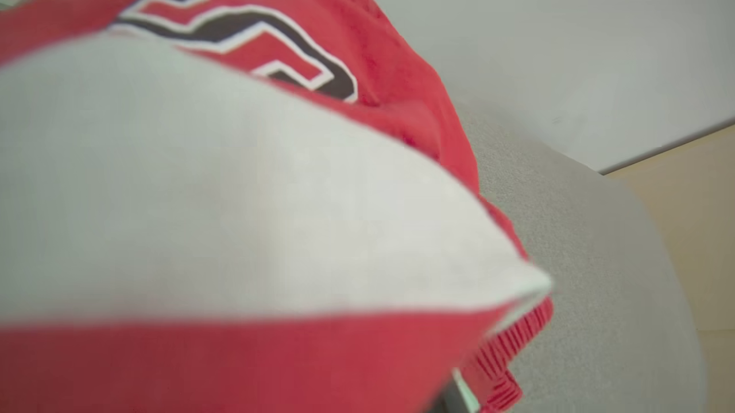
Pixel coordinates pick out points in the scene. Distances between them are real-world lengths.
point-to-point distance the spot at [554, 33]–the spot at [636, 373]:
47.3 centimeters
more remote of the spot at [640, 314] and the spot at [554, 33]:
the spot at [554, 33]
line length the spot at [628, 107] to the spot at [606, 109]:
4.8 centimeters
